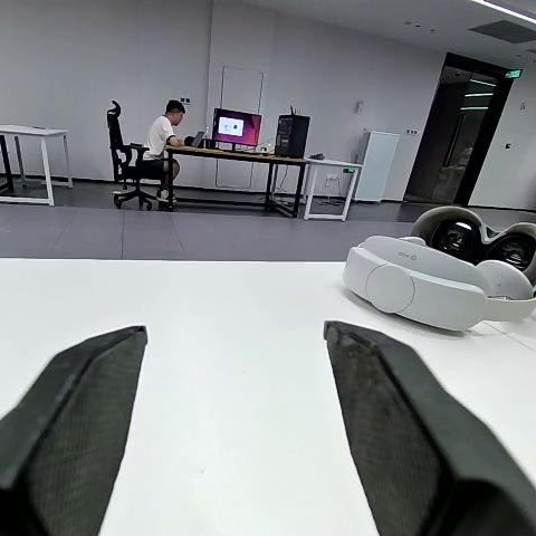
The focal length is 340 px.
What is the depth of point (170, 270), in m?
0.39
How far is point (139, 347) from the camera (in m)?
0.10
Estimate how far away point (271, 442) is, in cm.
19.6
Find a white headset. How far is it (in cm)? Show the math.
Location: (411, 279)
Edge pixels: (348, 259), (530, 311)
Size in pixels = √((530 - 348)² + (311 - 259)²) = 189 px
True size ≈ 19.6 cm
Distance from the camera = focal length · true size / size in pixels = 340 · 19.6 / 189 = 35.3 cm
